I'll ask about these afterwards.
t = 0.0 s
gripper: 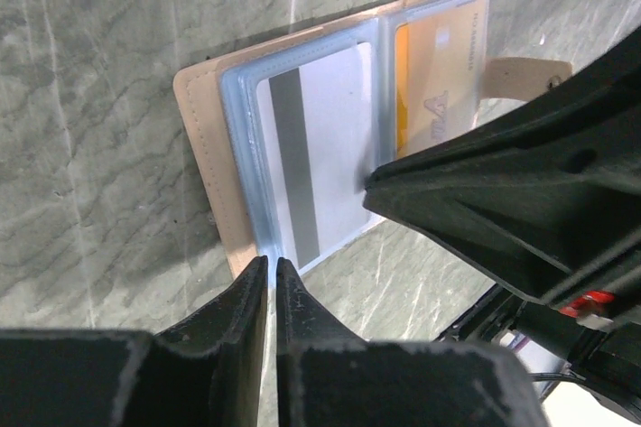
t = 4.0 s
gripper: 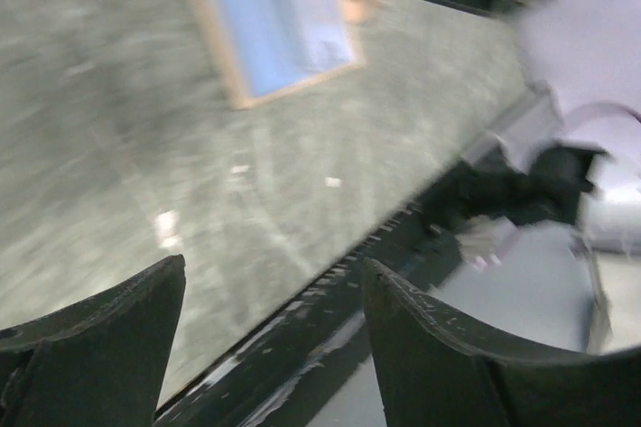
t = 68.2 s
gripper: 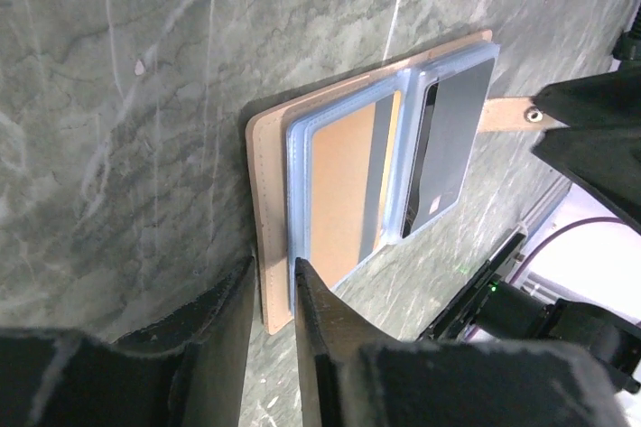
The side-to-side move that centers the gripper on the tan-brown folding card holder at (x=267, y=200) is 0.1 cm left.
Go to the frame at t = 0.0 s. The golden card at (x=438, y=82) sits 11.6 cm from the gripper's fingertips.
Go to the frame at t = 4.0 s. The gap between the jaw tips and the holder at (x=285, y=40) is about 28.0 cm.
